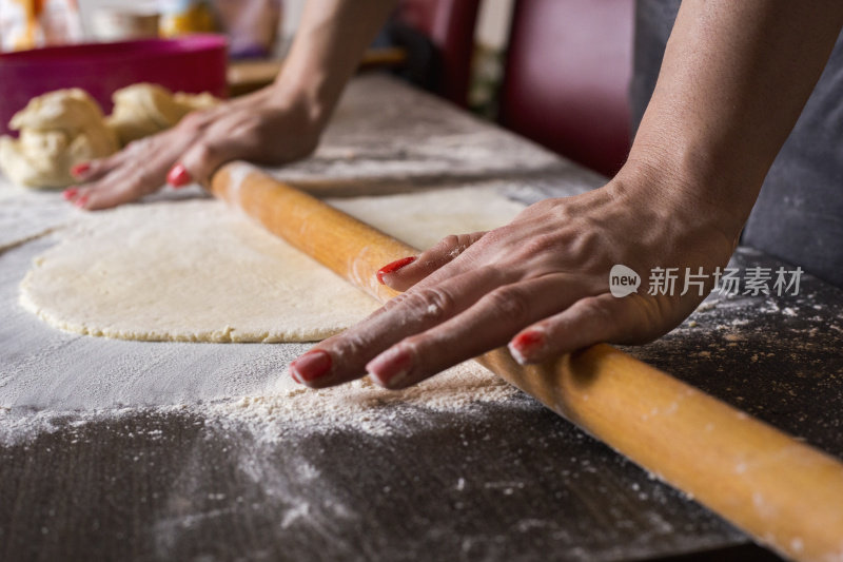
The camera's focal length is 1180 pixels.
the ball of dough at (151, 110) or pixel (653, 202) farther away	The ball of dough at (151, 110)
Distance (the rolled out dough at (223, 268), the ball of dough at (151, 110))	0.308 meters
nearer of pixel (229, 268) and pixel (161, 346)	Pixel (161, 346)
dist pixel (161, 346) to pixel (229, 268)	0.106 meters
